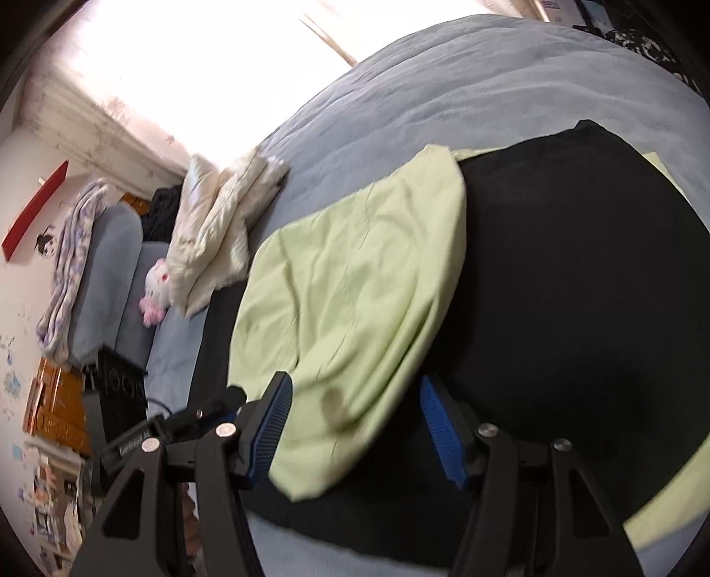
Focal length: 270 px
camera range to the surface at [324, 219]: 11.0 in.
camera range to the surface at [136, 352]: 27.8 in.
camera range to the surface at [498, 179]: 6.6 in.
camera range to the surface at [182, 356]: 18.7 in.
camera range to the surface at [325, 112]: 22.7 in.
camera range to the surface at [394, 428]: 5.8 in.
